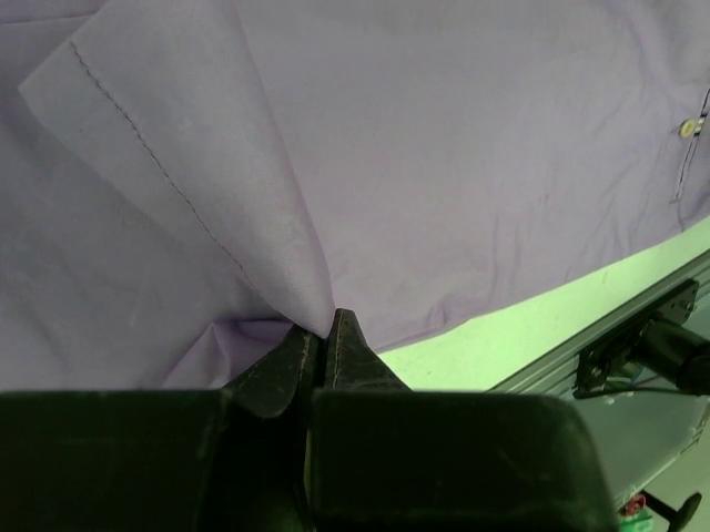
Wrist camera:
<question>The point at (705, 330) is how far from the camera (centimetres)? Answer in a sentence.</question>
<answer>In this image, the depth of the point at (705, 330) is roughly 64.2 cm.</answer>
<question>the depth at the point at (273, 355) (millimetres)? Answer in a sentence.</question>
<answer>The camera sees the point at (273, 355) at a depth of 100 mm.</answer>
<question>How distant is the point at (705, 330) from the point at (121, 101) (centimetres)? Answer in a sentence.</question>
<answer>Taking depth into account, the point at (121, 101) and the point at (705, 330) are 79.7 cm apart.</answer>
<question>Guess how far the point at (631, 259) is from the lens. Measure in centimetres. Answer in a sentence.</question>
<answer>Relative to the camera, the point at (631, 259) sits at a depth of 45.3 cm.</answer>
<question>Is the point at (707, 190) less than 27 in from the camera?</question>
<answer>Yes.</answer>
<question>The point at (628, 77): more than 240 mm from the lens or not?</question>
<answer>Yes.</answer>
